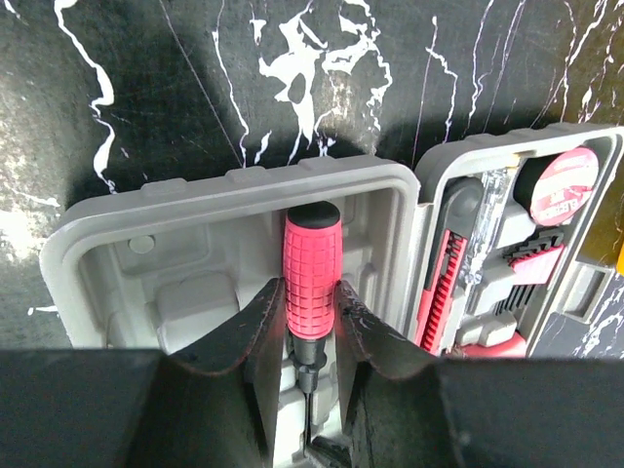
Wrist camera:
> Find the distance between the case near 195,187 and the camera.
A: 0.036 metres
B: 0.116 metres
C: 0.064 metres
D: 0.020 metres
B
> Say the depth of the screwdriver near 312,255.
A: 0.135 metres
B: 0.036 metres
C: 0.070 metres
A
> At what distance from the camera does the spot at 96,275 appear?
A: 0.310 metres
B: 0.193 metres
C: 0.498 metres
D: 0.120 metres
D
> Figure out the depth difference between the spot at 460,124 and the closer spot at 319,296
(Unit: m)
0.023 metres.
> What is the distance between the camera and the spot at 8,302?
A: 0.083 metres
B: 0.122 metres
B
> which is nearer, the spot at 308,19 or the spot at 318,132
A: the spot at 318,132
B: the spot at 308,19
B
